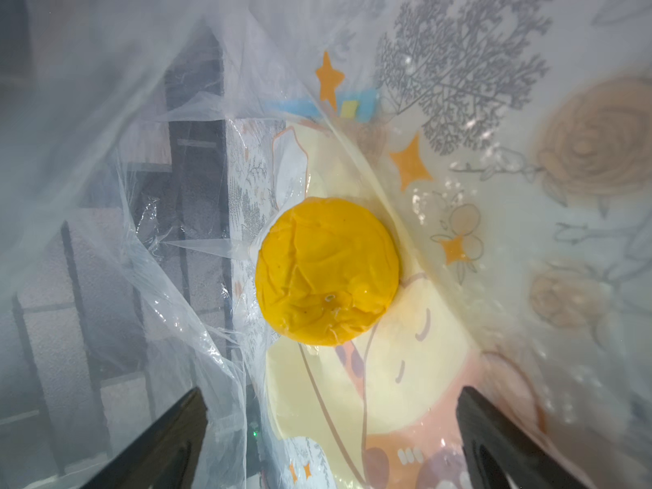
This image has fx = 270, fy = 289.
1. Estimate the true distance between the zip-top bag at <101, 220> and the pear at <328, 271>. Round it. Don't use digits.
fifty-eight centimetres
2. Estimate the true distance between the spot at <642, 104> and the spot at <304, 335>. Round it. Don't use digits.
twelve centimetres
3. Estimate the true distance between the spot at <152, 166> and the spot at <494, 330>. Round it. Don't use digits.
sixty-one centimetres
